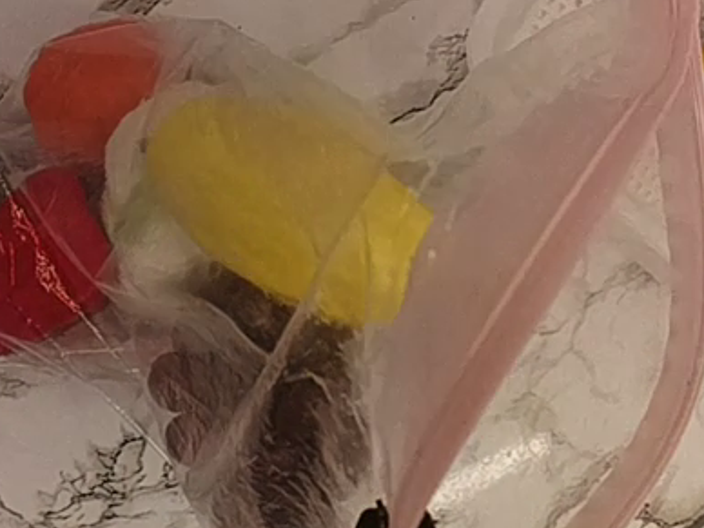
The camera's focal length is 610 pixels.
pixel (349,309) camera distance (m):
0.205
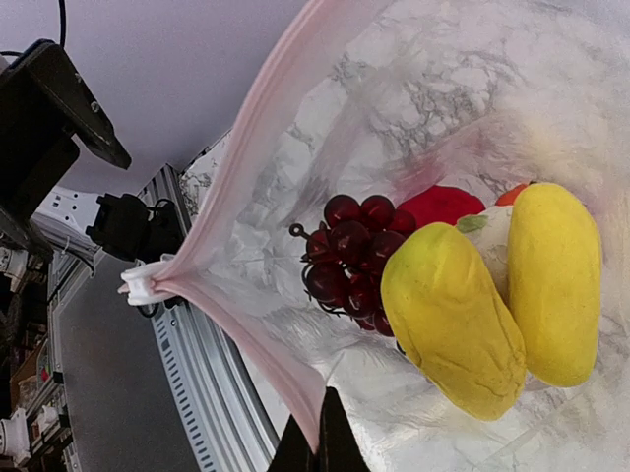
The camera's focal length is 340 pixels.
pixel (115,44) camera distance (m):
0.455
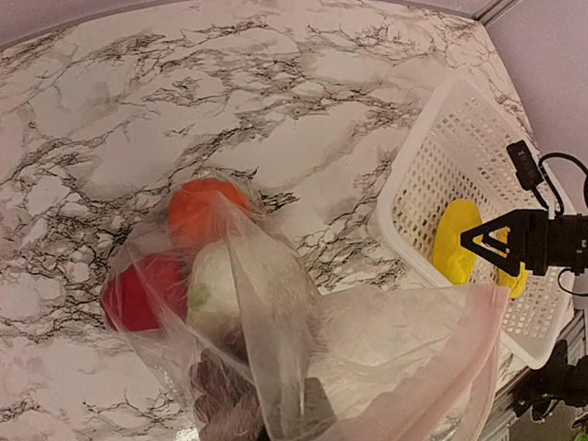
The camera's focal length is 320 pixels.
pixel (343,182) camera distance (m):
0.382
